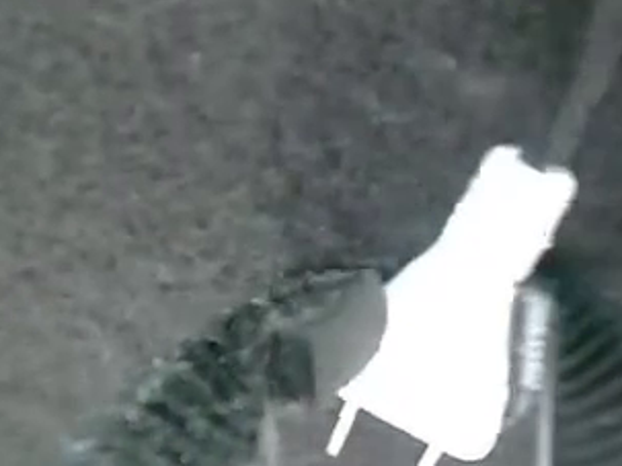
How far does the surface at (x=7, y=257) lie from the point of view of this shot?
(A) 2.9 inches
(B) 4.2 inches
B
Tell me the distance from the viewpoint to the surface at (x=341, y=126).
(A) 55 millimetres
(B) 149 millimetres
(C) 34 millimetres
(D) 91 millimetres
D
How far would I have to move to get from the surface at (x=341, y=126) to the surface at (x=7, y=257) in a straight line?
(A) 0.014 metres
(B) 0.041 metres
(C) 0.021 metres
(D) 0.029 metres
B
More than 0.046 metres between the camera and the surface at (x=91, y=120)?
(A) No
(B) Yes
B
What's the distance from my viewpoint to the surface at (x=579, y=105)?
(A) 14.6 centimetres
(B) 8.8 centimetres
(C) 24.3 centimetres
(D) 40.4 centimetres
B
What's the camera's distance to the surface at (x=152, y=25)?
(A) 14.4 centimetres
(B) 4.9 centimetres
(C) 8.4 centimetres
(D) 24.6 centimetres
C
